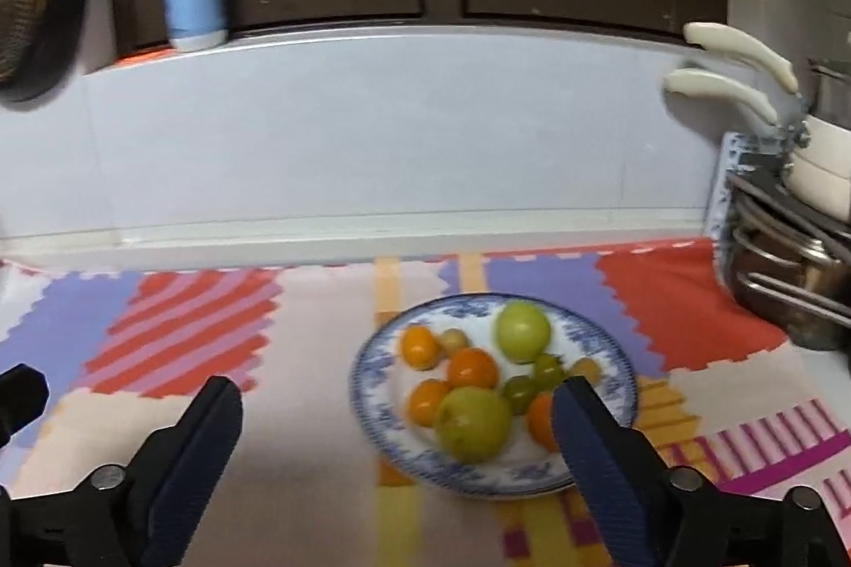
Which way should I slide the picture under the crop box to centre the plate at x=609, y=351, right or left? Left.
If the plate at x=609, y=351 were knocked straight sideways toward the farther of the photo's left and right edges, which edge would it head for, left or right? Left.
